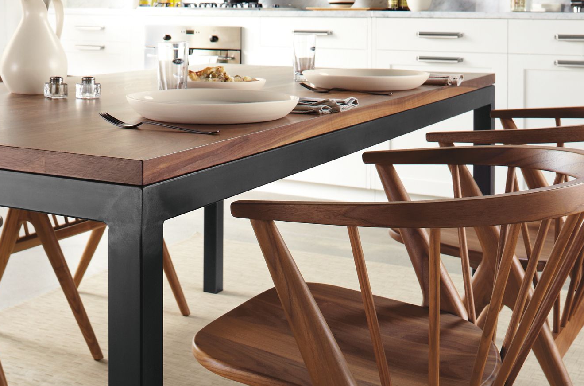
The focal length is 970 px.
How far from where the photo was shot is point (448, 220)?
3.92ft

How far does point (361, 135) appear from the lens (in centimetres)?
192

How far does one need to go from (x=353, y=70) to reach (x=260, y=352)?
113 cm

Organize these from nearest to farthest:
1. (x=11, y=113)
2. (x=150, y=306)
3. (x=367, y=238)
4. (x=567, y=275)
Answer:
(x=150, y=306) < (x=567, y=275) < (x=11, y=113) < (x=367, y=238)

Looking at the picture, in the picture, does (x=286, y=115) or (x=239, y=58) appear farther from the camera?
(x=239, y=58)

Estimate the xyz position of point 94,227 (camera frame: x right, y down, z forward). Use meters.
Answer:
(-0.64, 0.11, 3.10)

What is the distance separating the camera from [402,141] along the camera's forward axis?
209 inches

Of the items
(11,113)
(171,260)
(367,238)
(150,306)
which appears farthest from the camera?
(367,238)

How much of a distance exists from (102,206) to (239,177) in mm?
272

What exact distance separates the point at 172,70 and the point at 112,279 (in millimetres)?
890

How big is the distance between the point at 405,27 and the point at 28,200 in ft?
13.0

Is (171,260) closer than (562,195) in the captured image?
No

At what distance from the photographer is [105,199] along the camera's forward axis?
123 cm

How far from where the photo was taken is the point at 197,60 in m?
5.58

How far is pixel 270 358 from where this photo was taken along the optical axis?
4.86ft

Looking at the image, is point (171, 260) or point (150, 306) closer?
point (150, 306)

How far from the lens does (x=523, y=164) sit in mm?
1741

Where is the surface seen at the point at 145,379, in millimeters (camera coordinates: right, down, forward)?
(-184, 234, 1204)

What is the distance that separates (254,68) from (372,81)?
0.77 m

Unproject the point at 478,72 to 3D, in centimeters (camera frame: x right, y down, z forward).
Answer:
(87, -57, 480)

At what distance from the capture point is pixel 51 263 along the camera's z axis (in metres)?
2.65

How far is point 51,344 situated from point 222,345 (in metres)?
1.47

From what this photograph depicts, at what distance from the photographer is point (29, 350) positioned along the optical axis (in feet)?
9.10
